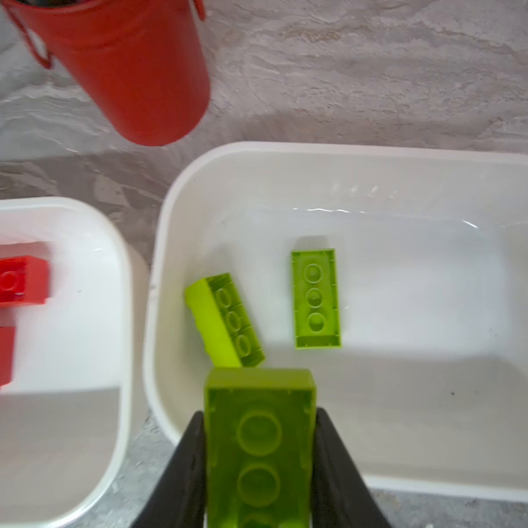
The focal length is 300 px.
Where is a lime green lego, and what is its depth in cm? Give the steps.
Position in the image: (260, 402)
Edges: (206, 447), (312, 447)
Span in the image = 312 - 206 = 106 px
True span ≈ 2.8 cm
Distance from the camera = focal length * true span / span in the image = 300 * 2.8 / 106 = 7.9 cm
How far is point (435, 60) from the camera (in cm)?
24.6
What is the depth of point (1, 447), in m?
0.211
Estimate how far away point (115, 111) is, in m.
0.206
